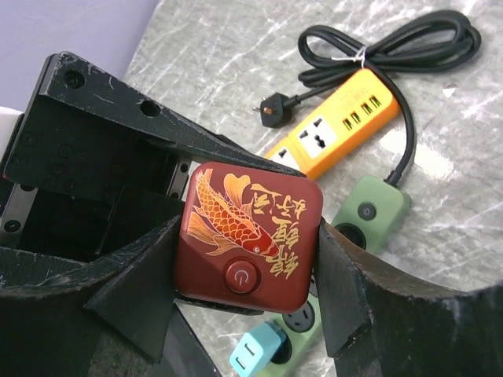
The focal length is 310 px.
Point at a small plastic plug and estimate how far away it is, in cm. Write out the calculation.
Pixel: (277, 107)
Opposite edges: (261, 119), (297, 98)
Size in pixels = sqrt((297 - 261)^2 + (119 - 98)^2) = 42 px
Real size: about 5.0 cm
Distance from the camera = focal length * real size / size in pixels = 310 * 5.0 / 42 = 36.9 cm
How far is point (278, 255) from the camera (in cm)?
12.4
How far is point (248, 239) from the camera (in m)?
0.124
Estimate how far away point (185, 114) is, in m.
0.479
